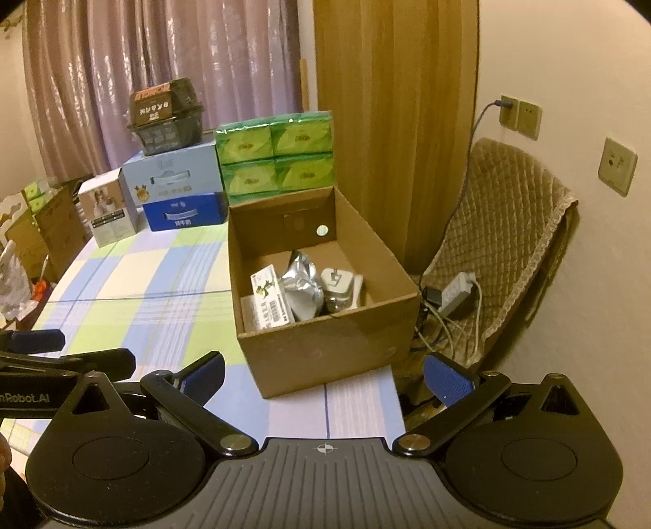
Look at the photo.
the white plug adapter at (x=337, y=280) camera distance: 50.3 centimetres
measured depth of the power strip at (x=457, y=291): 80.0 centimetres
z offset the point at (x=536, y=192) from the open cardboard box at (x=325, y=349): 18.3 centimetres
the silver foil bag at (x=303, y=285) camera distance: 44.3 centimetres
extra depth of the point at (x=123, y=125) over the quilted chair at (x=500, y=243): 62.3 centimetres
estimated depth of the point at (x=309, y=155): 62.4 centimetres
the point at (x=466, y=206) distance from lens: 83.4 centimetres
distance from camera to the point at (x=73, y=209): 120.2 centimetres
